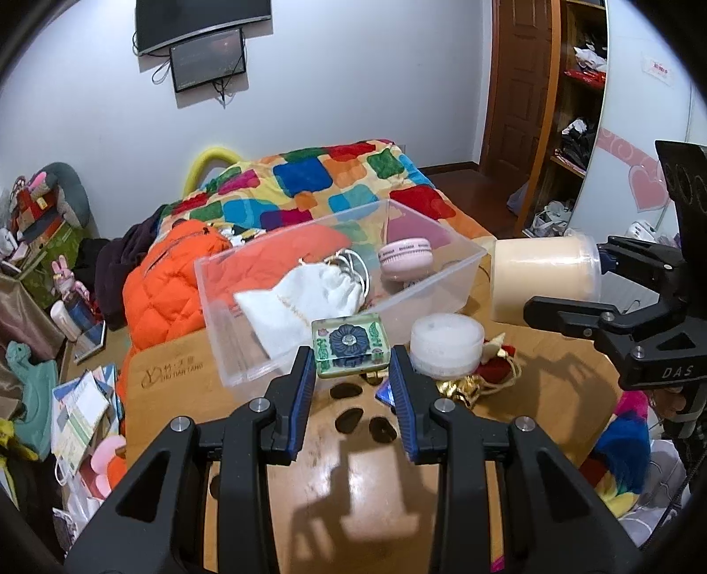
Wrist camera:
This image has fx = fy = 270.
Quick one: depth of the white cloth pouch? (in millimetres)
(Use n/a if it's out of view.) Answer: 228
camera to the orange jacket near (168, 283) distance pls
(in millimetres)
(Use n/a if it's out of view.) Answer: 330
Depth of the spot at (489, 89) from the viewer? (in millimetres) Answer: 1614
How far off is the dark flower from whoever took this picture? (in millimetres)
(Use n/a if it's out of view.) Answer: 121
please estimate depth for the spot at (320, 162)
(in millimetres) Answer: 771
